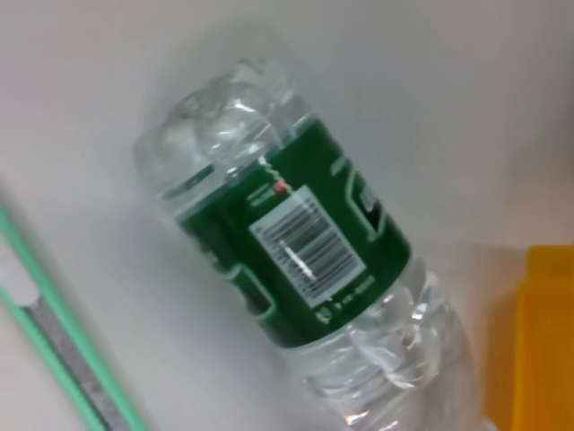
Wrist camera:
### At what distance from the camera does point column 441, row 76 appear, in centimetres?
Roughly 24.4 centimetres.

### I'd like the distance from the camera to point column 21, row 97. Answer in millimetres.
The depth is 188 millimetres.

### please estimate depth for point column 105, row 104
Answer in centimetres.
It's about 19.7 centimetres away.

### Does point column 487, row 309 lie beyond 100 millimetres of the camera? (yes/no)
Yes

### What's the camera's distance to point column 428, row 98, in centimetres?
The depth is 24.1 centimetres.

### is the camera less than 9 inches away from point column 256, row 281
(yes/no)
Yes

